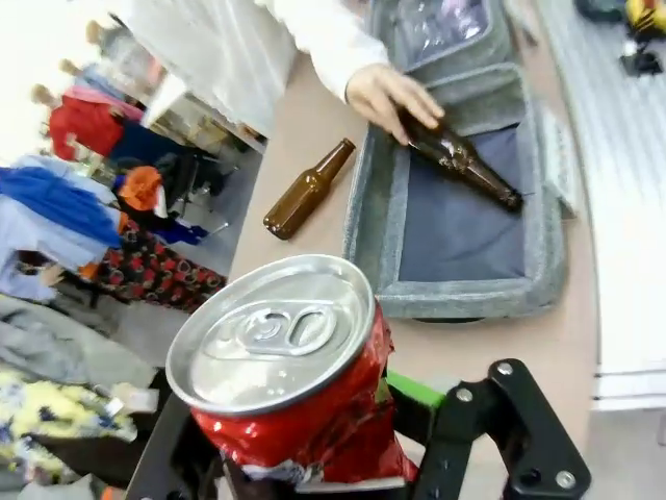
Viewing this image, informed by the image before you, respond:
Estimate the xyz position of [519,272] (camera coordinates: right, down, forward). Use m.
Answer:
(0.196, 0.018, 0.364)

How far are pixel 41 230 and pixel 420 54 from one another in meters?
1.388

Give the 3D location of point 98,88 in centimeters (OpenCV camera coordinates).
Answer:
(-188.1, -134.1, 240.6)

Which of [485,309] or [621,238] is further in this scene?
[621,238]

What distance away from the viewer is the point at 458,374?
368 mm

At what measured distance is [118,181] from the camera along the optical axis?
253.3cm

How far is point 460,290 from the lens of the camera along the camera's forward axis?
38.5cm

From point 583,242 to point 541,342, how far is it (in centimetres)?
11.2

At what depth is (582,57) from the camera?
534mm

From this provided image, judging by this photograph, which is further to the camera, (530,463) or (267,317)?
(267,317)

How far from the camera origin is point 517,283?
351mm

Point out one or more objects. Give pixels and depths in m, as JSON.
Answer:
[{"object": "crushed red can", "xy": [297, 369], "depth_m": 0.087}]

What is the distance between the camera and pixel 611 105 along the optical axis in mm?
475

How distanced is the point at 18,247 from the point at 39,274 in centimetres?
18.9

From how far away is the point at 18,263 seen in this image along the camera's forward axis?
113.8 cm

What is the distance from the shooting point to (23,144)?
93.52 inches

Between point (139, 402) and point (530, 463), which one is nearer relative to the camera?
point (530, 463)
